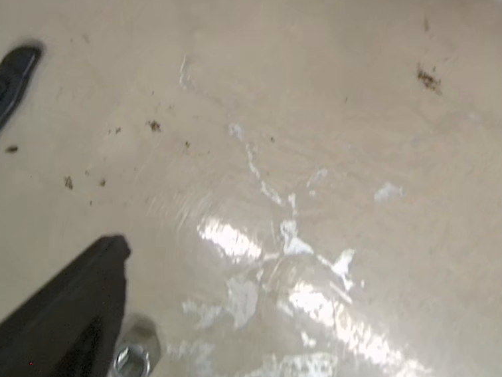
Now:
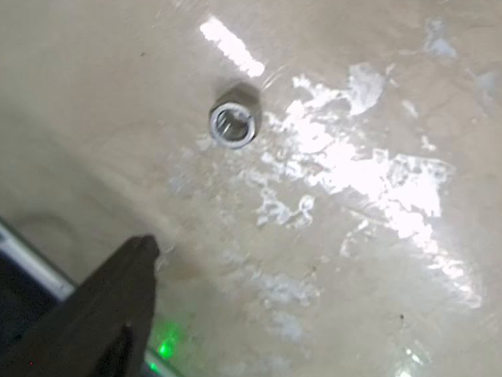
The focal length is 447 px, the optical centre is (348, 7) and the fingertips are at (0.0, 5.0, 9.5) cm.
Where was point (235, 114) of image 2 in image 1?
[133, 353]
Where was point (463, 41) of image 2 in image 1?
[313, 236]
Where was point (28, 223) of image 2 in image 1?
out of view
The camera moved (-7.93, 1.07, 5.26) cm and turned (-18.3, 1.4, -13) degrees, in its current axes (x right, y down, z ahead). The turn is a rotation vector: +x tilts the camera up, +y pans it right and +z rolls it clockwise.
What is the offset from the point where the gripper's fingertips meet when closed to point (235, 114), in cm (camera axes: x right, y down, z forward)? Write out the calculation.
In image 1: (133, 353)
Lens distortion: small
Corrected for the turn = (133, 353) rotated by (18.3, -1.4, 13) degrees = (105, 121)
Parallax in x = 105 - 235 = -130 px
Pixels from centre = 105 - 348 = -243 px
Depth = (focal length * move right - pixels from centre * move ahead) / parallax = (447 * (-7.93) - (-243) * 5.26) / (-130) = (-3544.71 - (-1278.18)) / (-130) = -2266.53 / (-130) = 17.4 cm
Right of the camera ~ -4.4 cm
Down from the camera ~ 3.9 cm
From the fingertips = (right, down, depth) - fingertips = (-4.4, 3.9, 17.4) - (0.0, 5.0, 9.5) = (-4.4, -1.1, 7.9) cm
Would the fingertips close on that exact spot? no
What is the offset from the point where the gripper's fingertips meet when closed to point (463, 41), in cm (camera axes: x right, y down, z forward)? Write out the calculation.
In image 1: (313, 236)
Lens distortion: small
Corrected for the turn = (313, 236) rotated by (18.3, -1.4, 13) degrees = (275, 65)
Parallax in x = 275 - 463 = -188 px
Pixels from centre = 275 - 348 = -73 px
Depth = (focal length * move right - pixels from centre * move ahead) / parallax = (447 * (-7.93) - (-73) * 5.26) / (-188) = (-3544.71 - (-383.98)) / (-188) = -3160.73 / (-188) = 16.8 cm
Right of the camera = (x - centre x) * depth / focal length = (463 - 348) * 16.8 / 447 = 4.3 cm
Down from the camera = (y - centre y) * depth / focal length = (41 - 7) * 16.8 / 447 = 1.3 cm
From the fingertips = (right, down, depth) - fingertips = (4.3, 1.3, 16.8) - (0.0, 5.0, 9.5) = (4.3, -3.7, 7.3) cm
Would the fingertips close on that exact spot? no
